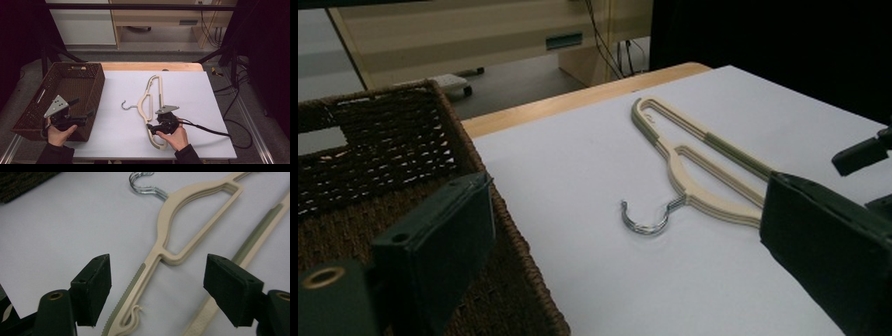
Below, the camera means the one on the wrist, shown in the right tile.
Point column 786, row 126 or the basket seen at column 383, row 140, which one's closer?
the basket seen at column 383, row 140
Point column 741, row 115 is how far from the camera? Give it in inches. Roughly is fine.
20 inches
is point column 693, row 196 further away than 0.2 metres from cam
yes
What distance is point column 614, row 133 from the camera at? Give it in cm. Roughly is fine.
46 centimetres
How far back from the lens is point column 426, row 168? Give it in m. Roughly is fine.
0.35 metres
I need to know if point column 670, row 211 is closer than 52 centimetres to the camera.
yes
